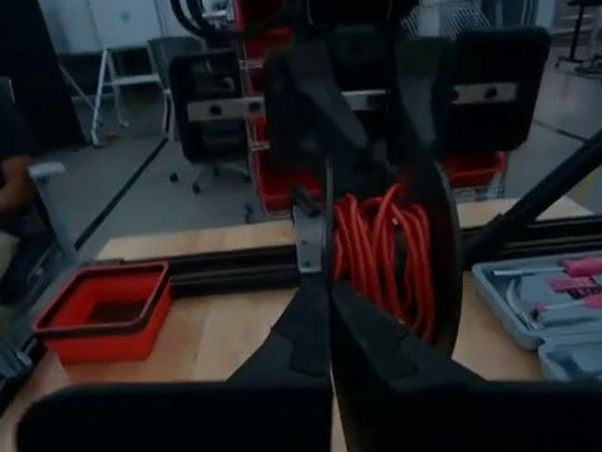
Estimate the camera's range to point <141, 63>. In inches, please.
~180.6 in
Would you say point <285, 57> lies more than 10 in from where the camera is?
no
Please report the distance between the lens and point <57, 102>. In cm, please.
~405.0 cm
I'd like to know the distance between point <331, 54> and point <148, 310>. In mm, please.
~311 mm
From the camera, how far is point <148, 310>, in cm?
~40.2 cm
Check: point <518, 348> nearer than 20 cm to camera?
no
